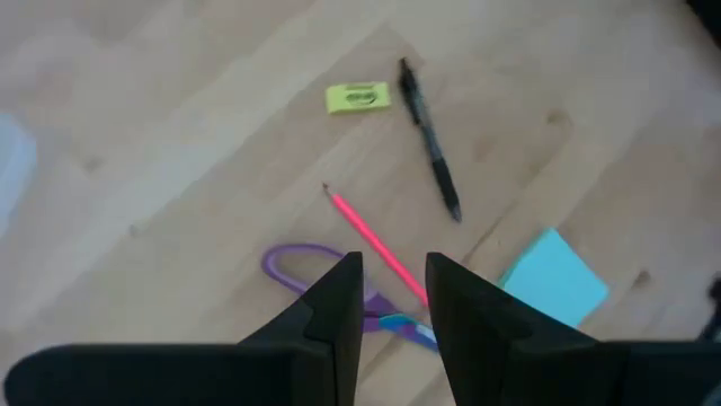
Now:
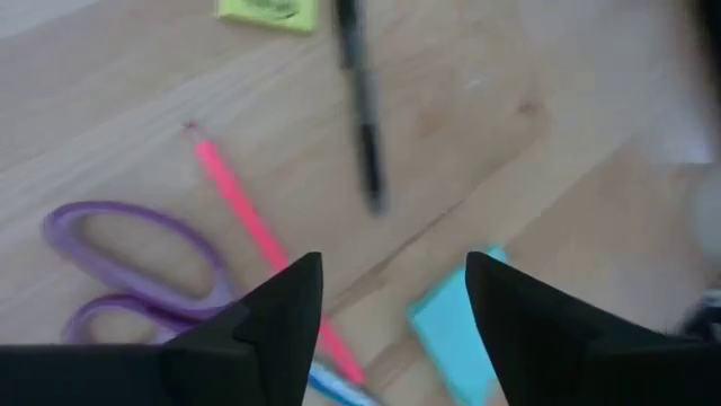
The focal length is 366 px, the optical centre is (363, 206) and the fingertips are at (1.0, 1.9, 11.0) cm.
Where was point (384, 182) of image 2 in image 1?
[455, 198]
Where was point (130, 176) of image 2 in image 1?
[298, 224]
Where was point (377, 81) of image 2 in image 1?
[437, 129]
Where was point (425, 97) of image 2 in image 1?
[474, 130]
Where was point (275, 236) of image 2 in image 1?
[391, 250]
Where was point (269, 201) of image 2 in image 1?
[384, 227]
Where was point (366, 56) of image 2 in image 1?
[426, 115]
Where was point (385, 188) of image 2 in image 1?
[457, 203]
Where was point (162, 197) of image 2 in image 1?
[320, 234]
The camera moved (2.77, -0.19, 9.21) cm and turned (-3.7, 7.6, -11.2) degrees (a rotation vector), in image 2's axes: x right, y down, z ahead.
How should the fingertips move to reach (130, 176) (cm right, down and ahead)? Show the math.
Same point in image 1: (298, 224)
Lens distortion: small
Corrected for the turn = (298, 224) rotated by (3.7, -7.6, 11.2) degrees = (247, 182)
Parallax in x = 247 - 130 = 117 px
Pixels from centre = 247 - 363 = -116 px
Depth = (focal length * move right - pixels from centre * move ahead) / parallax = (366 * 2.77 - (-116) * 9.21) / 117 = (1013.82 - (-1068.36)) / 117 = 2082.18 / 117 = 17.8 cm
Right of the camera: about -11.5 cm
Down from the camera: about -1.5 cm
Offset = (right, down, depth) - fingertips = (-11.5, -1.5, 17.8) - (1.0, 1.9, 11.0) = (-12.5, -3.4, 6.8) cm
Between the fingers? no
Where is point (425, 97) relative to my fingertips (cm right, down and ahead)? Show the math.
Same point in image 1: (474, 130)
Lens distortion: small
Corrected for the turn = (474, 130) rotated by (3.7, -7.6, 11.2) degrees = (439, 126)
Parallax in y = 126 - 97 = 29 px
Pixels from centre = 126 - 206 = -80 px
Depth = (focal length * move down - pixels from centre * move ahead) / parallax = (366 * (-0.19) - (-80) * 9.21) / 29 = (-69.54 - (-736.8)) / 29 = 667.26 / 29 = 23.0 cm
Right of the camera = (x - centre x) * depth / focal length = (425 - 363) * 23.0 / 366 = 3.9 cm
Down from the camera = (y - centre y) * depth / focal length = (97 - 206) * 23.0 / 366 = -6.8 cm
Offset = (right, down, depth) - fingertips = (3.9, -6.8, 23.0) - (1.0, 1.9, 11.0) = (2.9, -8.7, 12.0) cm
Between the fingers? no
